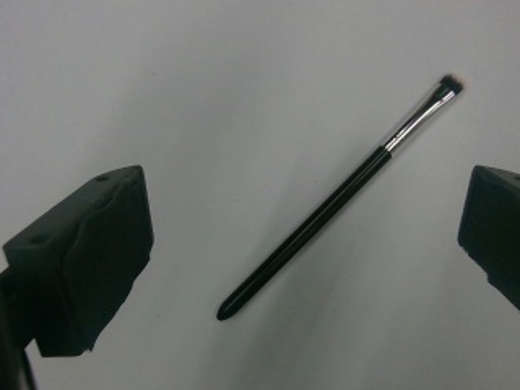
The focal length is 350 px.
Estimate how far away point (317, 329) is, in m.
0.156
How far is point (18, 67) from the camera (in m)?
0.174
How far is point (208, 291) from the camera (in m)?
0.159
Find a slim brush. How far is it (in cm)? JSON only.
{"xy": [335, 202], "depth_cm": 15.7}
